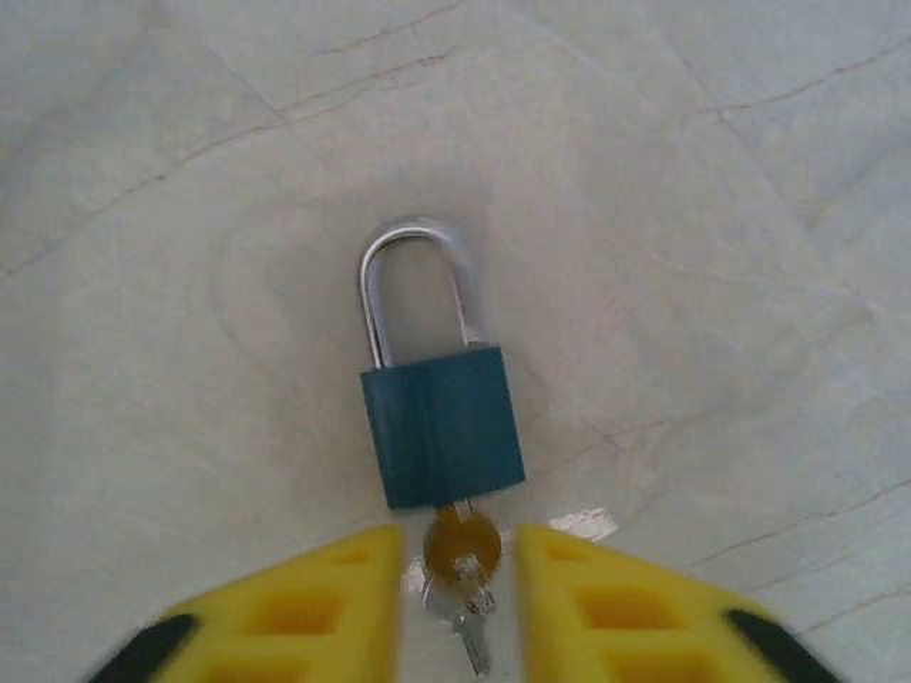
> The small blue-bodied padlock at column 437, row 411: how long? Use a full sentence.
The estimate for the length of the small blue-bodied padlock at column 437, row 411 is 5.0 centimeters.
